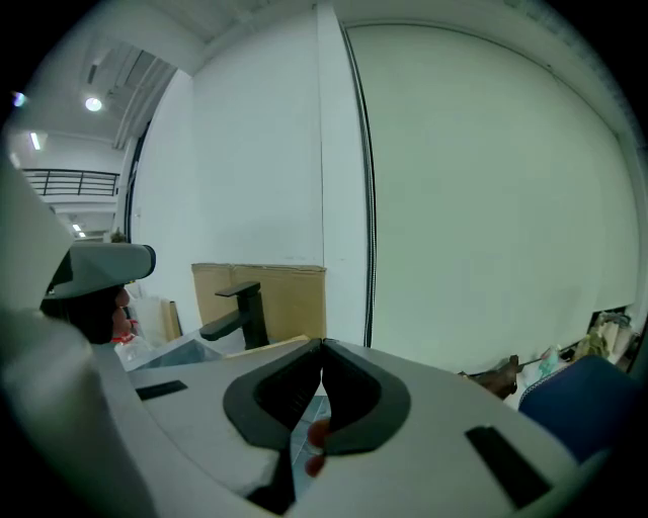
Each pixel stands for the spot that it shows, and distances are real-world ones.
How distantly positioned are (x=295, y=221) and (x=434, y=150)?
0.577 metres

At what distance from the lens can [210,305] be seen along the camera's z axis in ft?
1.710

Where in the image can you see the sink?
[177,354]

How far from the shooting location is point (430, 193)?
449 millimetres

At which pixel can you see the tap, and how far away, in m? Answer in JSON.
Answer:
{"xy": [238, 315], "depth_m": 0.292}

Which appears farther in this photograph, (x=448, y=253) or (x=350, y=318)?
(x=448, y=253)

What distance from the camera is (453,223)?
1.423ft

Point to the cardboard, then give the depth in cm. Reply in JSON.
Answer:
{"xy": [289, 293], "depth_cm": 37.9}

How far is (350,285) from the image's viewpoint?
0.341 meters

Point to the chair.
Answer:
[582,405]

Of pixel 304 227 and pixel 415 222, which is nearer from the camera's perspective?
pixel 304 227

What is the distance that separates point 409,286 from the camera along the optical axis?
49.1cm

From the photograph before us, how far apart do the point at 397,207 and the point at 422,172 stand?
169 mm

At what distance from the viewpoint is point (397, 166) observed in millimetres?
474

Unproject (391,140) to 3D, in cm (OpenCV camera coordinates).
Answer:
(25.6, -45.3, 46.8)

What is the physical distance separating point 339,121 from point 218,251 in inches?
22.58

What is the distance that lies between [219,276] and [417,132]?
36.21 inches

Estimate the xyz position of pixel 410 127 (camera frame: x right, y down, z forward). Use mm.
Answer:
(337, -511, 439)

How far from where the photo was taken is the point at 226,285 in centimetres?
46.9

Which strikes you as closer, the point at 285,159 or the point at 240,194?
the point at 285,159

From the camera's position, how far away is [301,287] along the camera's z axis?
36.6cm
